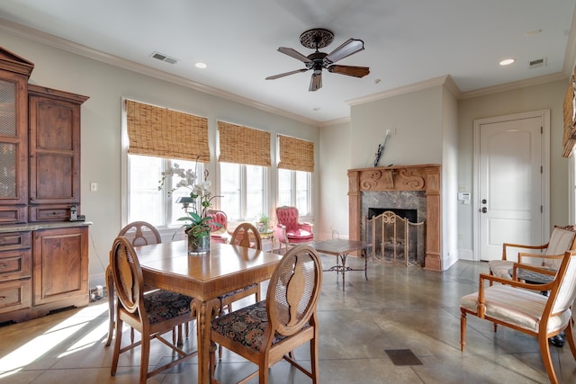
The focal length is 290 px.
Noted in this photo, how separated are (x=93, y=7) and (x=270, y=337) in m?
3.33

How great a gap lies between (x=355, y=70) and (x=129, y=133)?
3.04 metres

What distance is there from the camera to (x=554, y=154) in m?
4.45

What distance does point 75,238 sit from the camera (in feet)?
10.0

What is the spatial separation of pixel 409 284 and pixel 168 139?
4.01 m

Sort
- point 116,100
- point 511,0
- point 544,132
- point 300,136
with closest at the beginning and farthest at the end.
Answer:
point 511,0 < point 116,100 < point 544,132 < point 300,136

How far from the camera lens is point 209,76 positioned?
4406 millimetres

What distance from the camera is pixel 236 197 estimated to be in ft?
17.9

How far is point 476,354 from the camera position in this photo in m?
2.18

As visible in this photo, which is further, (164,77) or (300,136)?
(300,136)

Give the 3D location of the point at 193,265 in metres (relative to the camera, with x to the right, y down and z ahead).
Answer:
(-0.60, 0.46, 1.81)

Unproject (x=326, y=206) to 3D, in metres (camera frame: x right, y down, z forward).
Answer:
(0.95, 0.36, 7.15)

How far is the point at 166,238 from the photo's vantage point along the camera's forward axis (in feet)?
14.1

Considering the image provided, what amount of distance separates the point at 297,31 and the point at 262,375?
127 inches

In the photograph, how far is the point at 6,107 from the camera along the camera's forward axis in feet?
8.98

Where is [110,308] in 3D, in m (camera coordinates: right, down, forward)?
(-1.37, 0.90, 2.21)

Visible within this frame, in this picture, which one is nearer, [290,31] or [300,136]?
[290,31]

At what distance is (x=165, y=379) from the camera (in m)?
1.91

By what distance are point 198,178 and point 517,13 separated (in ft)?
14.9

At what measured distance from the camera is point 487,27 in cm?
313

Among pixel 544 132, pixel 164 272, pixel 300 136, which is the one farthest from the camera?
pixel 300 136

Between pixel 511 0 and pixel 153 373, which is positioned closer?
pixel 153 373

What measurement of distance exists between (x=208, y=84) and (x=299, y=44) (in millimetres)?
1889
